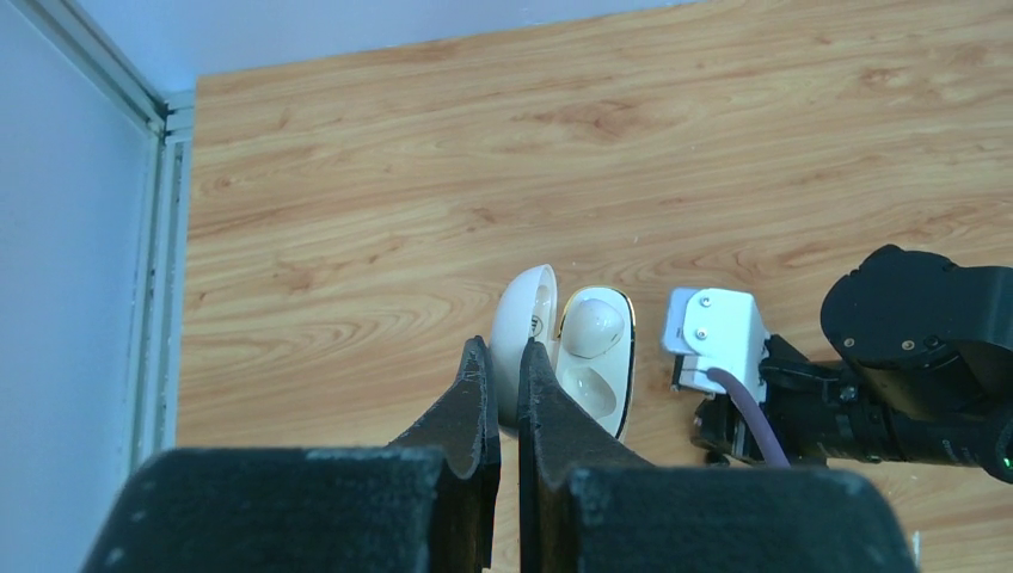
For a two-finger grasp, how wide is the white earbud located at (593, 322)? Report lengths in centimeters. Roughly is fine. 2 cm.
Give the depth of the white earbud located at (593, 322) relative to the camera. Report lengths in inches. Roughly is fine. 6 in.
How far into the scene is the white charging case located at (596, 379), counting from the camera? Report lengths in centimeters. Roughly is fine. 15 cm.
